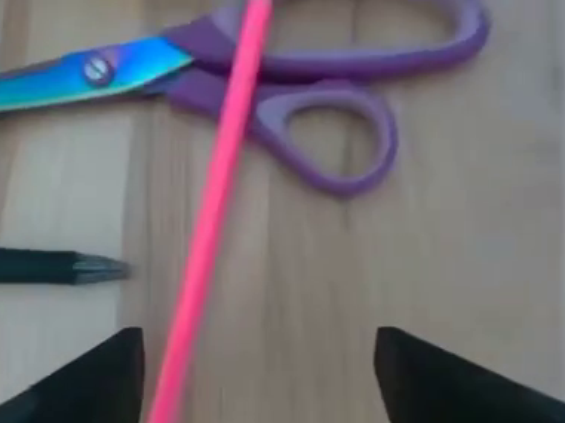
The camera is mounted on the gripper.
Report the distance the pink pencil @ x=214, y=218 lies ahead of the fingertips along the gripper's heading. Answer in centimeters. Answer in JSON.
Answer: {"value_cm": 4.4}
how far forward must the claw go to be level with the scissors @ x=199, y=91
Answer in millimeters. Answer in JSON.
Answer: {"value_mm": 60}
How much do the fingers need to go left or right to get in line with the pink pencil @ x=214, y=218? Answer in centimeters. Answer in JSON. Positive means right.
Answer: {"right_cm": -1.2}
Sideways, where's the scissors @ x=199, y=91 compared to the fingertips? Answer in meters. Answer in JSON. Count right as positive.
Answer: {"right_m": -0.016}
